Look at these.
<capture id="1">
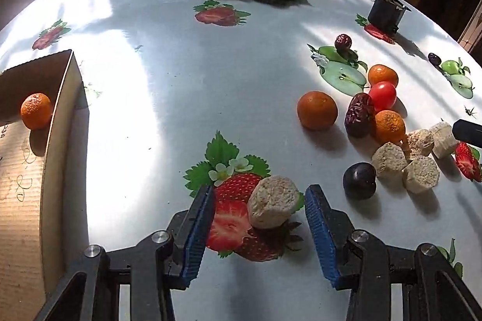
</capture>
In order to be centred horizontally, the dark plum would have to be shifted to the left.
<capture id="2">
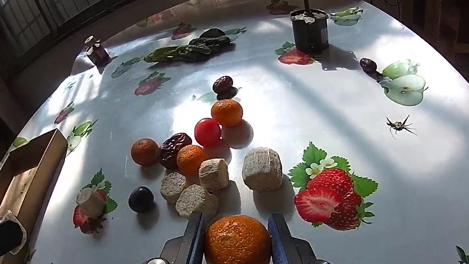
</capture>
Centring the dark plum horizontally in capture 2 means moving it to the right.
